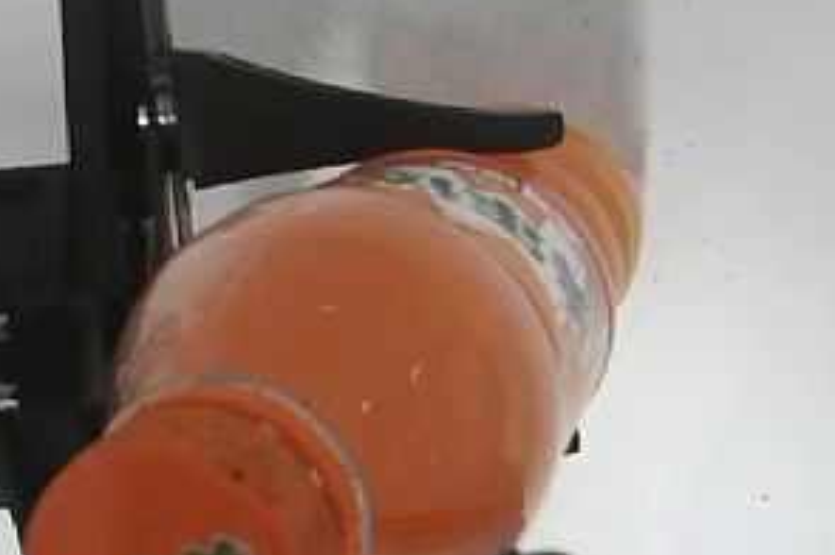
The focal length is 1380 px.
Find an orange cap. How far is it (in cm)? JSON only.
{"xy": [196, 545], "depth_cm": 13.6}
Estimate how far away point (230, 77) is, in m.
0.260
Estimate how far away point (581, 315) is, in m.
0.220
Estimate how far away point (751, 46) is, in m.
0.327
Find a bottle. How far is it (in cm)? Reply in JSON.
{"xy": [358, 375], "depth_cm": 15.9}
